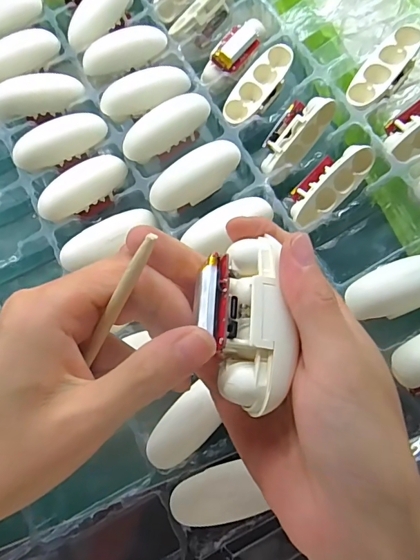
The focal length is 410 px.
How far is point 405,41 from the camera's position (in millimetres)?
264

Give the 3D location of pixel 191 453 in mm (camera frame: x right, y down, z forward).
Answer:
(-11, 98, 230)

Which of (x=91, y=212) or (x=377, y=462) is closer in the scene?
(x=377, y=462)

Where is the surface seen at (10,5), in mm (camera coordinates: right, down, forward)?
(-158, -216, 320)

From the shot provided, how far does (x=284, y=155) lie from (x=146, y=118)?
9.7 centimetres

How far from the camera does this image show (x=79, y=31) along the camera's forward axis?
0.322m

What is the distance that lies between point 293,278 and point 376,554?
0.312ft

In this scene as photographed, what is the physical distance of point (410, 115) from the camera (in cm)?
25.6

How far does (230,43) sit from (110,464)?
11.70 inches

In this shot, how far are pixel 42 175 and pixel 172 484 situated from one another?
22.3 cm

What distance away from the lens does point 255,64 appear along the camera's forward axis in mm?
287

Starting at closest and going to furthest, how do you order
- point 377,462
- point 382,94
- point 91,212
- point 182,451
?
point 377,462, point 182,451, point 382,94, point 91,212

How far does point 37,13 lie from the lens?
0.327m

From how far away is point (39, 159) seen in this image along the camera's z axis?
285mm

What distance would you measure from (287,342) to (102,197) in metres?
0.196

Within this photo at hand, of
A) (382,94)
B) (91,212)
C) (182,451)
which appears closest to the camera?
(182,451)

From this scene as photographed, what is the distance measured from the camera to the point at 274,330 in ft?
0.463

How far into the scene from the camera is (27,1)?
321 mm

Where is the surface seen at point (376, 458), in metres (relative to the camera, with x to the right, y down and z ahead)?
(0.052, 0.056, 0.127)

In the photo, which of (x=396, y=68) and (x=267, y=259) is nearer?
(x=267, y=259)

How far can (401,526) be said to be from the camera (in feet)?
0.421

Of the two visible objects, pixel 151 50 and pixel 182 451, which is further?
pixel 151 50

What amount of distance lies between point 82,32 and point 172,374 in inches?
12.19
